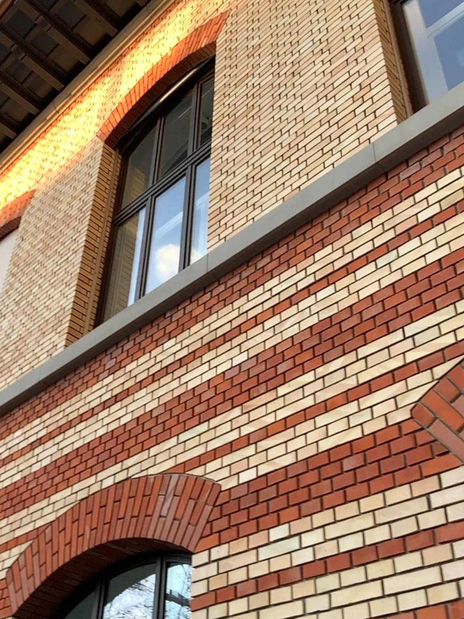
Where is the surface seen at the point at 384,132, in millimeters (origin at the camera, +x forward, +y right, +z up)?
(4107, 858, 996)

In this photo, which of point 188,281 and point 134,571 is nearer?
point 134,571

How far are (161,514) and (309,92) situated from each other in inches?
117

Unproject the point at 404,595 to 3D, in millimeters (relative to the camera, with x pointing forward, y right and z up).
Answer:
(2714, 658, -1091)

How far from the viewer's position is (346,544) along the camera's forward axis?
2990 mm

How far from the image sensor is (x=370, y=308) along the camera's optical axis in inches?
142

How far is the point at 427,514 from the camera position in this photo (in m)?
2.81

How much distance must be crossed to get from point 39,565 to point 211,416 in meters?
1.62

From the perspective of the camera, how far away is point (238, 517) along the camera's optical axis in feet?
11.5

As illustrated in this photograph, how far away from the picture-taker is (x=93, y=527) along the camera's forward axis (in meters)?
4.35

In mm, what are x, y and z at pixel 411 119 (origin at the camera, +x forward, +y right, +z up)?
(3915, 961, 1021)

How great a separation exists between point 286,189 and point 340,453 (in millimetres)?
1994

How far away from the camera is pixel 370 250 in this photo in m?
3.80

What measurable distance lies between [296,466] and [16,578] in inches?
94.2

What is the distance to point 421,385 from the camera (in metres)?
3.15

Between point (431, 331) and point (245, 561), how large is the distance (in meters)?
1.37

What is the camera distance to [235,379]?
4.06 m

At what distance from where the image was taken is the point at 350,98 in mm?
4680

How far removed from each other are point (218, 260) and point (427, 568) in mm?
2515
